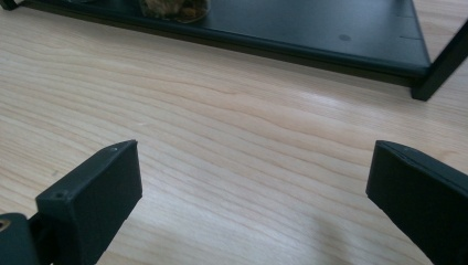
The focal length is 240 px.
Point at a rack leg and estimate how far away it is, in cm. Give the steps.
Position in the image: (442, 66)
Opposite edges: (438, 57), (454, 71)
Size in the image = √((454 - 438)² + (71 - 57)²) = 21 px
Real size ≈ 1.2 cm
Depth = focal length · real size / size in the image = 240 · 1.2 / 21 = 13.7 cm
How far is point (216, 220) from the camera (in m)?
0.113
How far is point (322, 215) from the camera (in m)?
0.115
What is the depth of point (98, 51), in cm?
20.1
